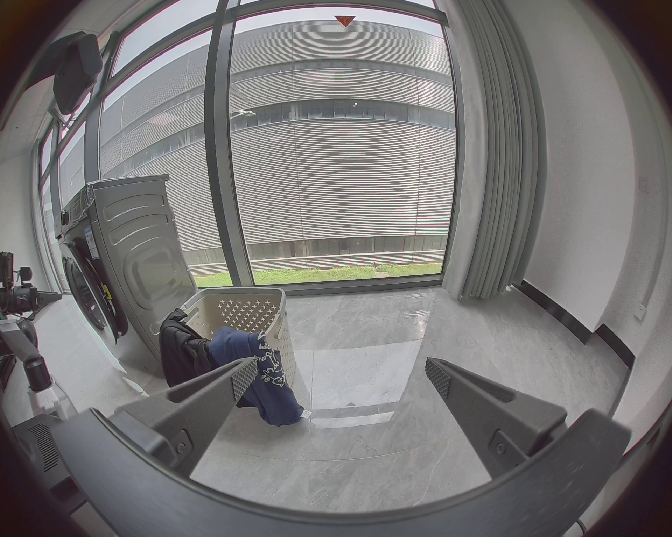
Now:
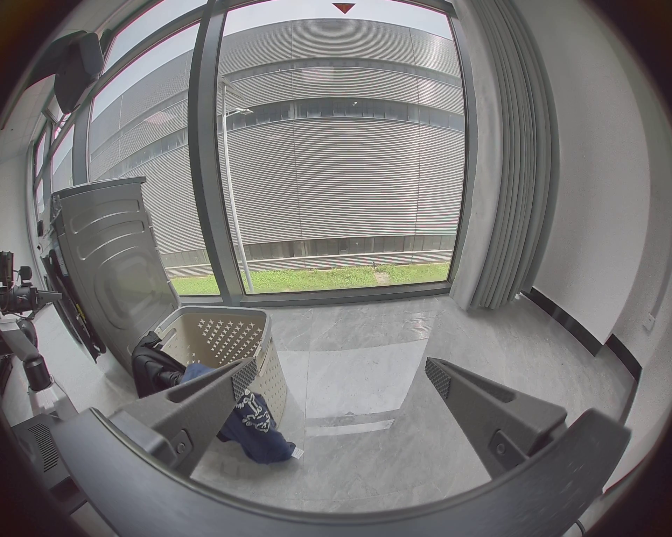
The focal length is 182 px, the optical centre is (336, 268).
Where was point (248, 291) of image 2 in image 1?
[256, 284]
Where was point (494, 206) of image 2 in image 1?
[480, 203]
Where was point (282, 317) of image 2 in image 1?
[289, 305]
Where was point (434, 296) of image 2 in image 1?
[429, 287]
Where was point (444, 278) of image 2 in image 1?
[438, 271]
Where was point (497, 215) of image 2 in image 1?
[484, 211]
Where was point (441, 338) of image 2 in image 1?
[434, 322]
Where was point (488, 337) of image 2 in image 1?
[478, 323]
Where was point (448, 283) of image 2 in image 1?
[442, 275]
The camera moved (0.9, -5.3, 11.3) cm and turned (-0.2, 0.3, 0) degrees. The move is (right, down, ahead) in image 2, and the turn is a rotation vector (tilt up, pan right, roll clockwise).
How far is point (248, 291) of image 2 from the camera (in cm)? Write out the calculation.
In image 1: (256, 284)
Lens distortion: small
With the camera's turn undone = (256, 284) rotated by (0.2, -0.3, 0) degrees = (255, 283)
Disparity in y = 283 - 291 = -8 px, too small to triangulate
Estimated depth ≈ 114.4 cm
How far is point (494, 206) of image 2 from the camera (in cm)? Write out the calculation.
In image 1: (480, 203)
Lens distortion: too large to triangulate
Estimated depth ≈ 68.0 cm
